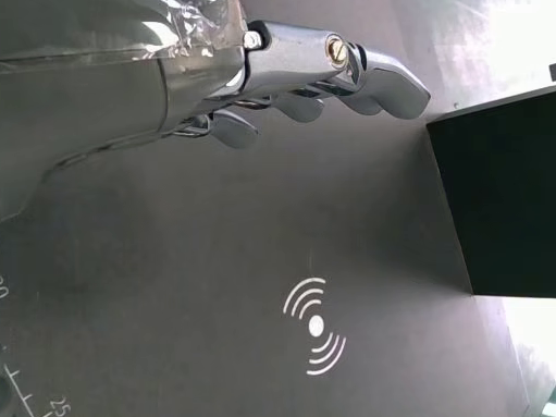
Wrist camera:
Give me the depth of pixel (59, 326). In centimeters, please. No need to be exact. Leave out the unit.
17
Give me the depth of pixel (53, 381). In centimeters, please. No need to be exact. Leave out the unit.
16
Give me the depth of pixel (493, 115). In centimeters, please. No need to be exact. Leave out the unit.
31
Give me the depth of pixel (70, 377). In centimeters, please. No need to be exact. Leave out the unit.
17
Give me the depth of pixel (62, 258). In centimeters, please. No need to be exact. Leave out the unit.
17
Give me the depth of pixel (59, 260). In centimeters, please. No need to be exact. Leave out the unit.
17
Pixel (79, 375): more than 10 cm from the lens or not? Return a boolean.
True
